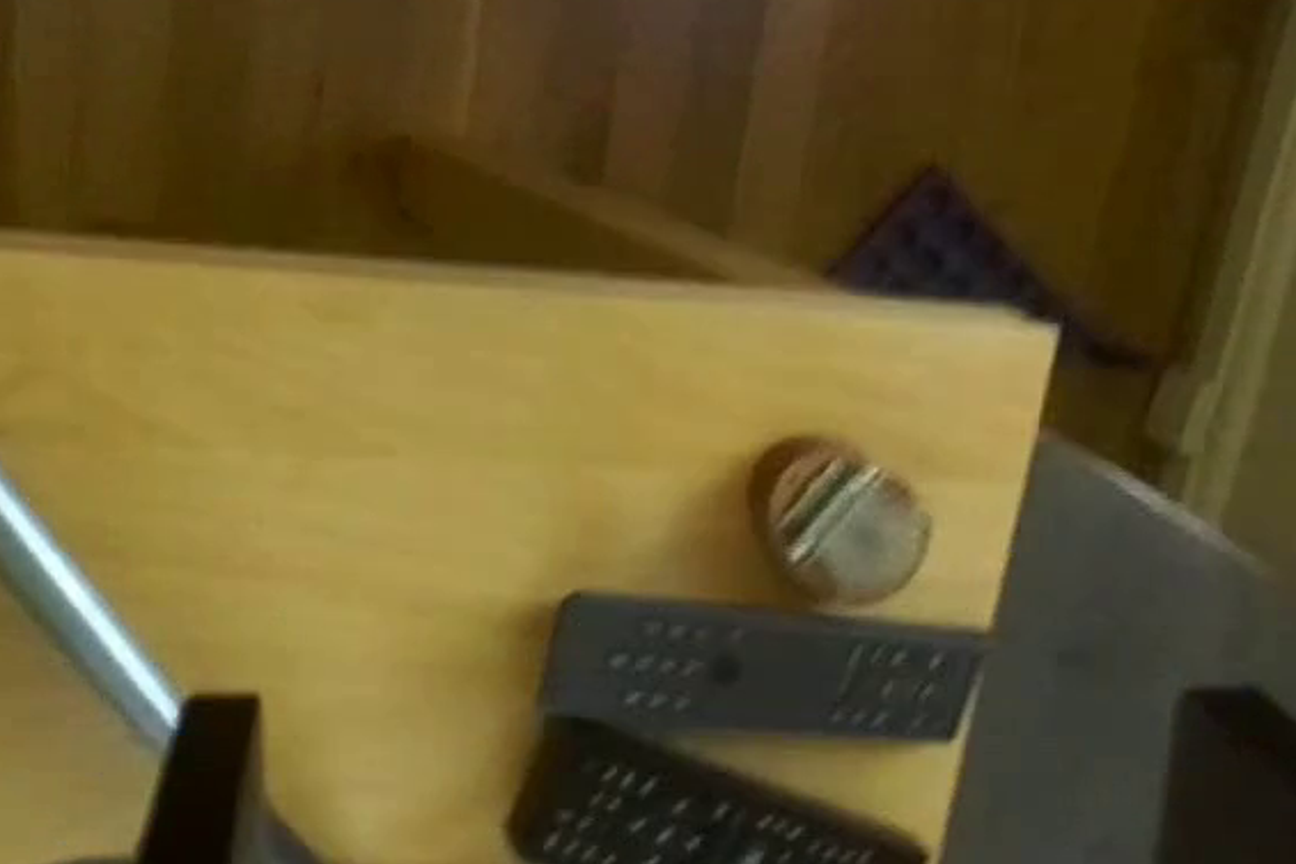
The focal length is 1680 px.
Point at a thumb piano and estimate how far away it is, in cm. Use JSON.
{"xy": [842, 521], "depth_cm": 55.1}
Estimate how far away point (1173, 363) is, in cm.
150.4
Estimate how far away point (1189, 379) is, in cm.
147.3
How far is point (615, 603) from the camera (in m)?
0.55
